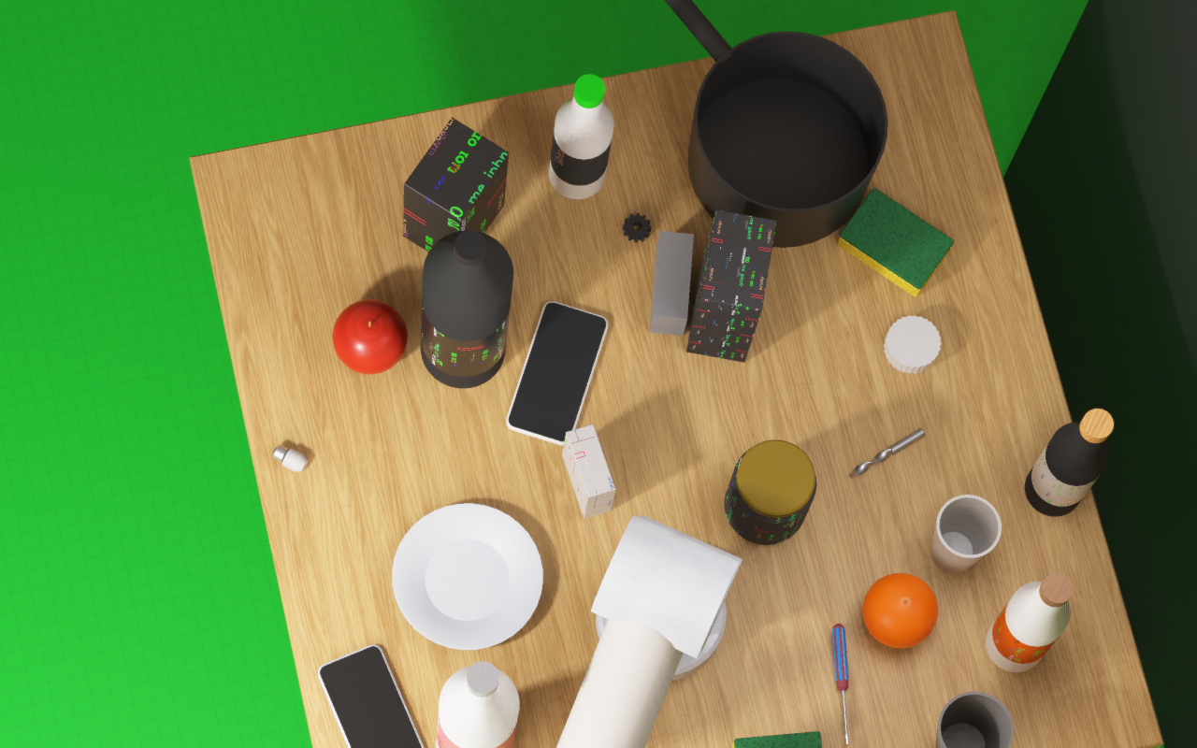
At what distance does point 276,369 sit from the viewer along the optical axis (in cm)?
347.5

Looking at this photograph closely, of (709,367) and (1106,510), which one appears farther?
(1106,510)

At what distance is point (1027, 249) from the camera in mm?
4211

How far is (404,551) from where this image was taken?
3.407 meters

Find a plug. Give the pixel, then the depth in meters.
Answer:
(290, 458), 3.427 meters

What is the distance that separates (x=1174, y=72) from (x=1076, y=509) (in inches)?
18.22

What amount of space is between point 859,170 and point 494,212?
39.3cm

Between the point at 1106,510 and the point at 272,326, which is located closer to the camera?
the point at 272,326

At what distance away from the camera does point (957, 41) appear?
363.4 cm

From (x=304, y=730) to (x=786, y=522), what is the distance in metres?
0.868

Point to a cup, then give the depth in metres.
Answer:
(964,533), 3.456 metres

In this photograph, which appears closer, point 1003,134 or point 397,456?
point 397,456

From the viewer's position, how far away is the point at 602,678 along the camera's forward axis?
312.3 centimetres

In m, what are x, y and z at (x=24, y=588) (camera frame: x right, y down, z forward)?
(-0.683, 0.256, 4.023)

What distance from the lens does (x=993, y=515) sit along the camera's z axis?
3375 mm

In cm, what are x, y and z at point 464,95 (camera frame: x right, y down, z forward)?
(-16.9, -35.0, 425.1)

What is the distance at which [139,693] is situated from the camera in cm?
399.3

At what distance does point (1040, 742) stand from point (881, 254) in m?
0.531

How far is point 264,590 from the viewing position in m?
4.040
